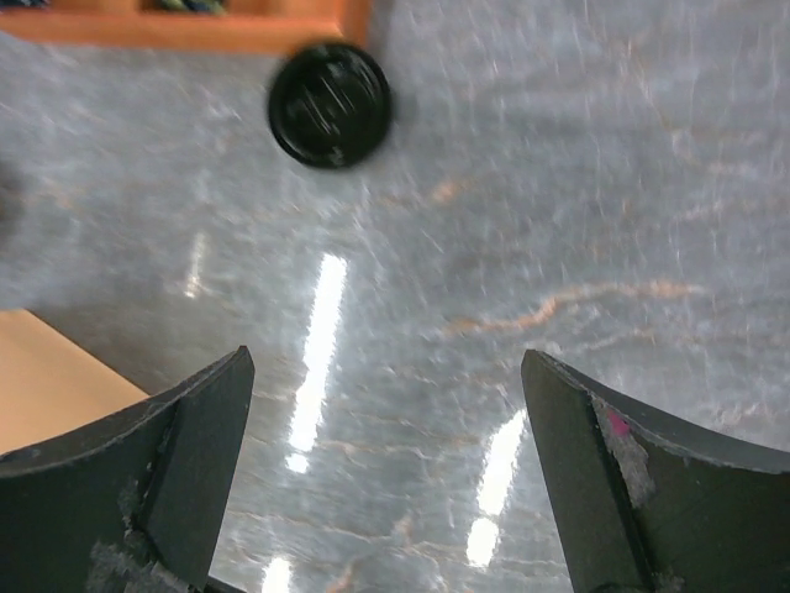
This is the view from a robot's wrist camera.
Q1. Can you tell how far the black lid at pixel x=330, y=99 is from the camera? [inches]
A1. 14.0 in or so.

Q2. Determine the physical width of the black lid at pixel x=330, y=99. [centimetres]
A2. 9.0 cm wide.

